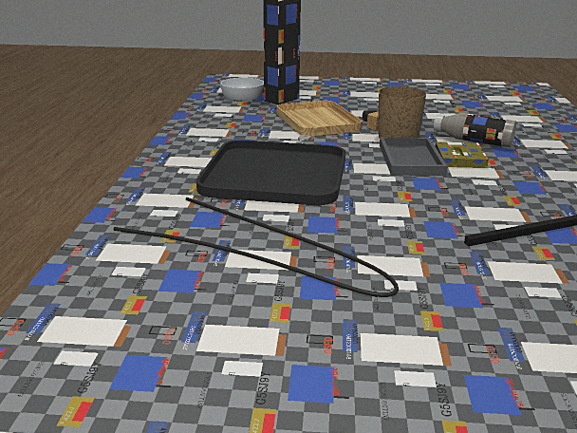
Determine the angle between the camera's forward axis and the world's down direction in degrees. 64°.
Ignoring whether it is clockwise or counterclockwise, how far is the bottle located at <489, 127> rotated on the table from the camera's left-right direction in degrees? 28°.
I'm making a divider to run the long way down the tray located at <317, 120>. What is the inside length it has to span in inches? 6.5 inches.
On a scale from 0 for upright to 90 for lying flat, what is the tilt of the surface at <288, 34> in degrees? 0°.
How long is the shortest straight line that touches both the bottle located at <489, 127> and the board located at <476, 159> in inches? 1.2 inches.
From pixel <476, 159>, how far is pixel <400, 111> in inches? 6.4 inches.
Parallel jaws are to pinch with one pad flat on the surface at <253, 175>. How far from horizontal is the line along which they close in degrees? 90°.
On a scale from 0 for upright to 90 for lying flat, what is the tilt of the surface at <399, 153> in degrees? 90°.
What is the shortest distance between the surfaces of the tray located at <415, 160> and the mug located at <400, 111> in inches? 0.4 inches.
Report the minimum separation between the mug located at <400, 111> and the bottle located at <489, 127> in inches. 1.0 inches.
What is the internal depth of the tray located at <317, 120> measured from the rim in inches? 0.6 inches.
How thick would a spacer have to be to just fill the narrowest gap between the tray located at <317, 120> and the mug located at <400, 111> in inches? 1.5 inches.
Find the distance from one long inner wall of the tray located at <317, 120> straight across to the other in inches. 4.8 inches.
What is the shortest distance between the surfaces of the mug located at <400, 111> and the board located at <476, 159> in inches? 1.9 inches.
